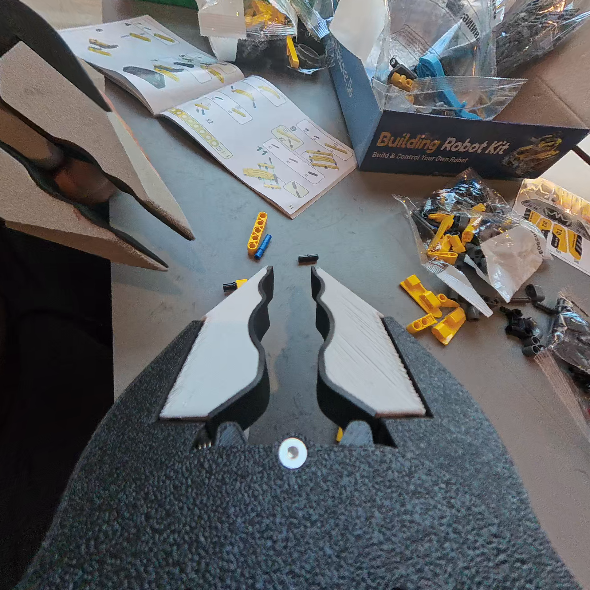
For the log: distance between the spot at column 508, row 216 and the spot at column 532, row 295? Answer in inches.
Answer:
2.8in
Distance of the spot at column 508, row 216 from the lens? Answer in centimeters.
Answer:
22.1cm
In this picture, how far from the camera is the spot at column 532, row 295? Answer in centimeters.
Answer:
21.5cm
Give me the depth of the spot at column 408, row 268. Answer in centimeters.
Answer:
21.4cm
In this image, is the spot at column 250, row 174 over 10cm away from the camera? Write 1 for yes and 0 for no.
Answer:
1
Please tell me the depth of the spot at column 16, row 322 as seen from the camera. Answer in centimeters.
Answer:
23.6cm
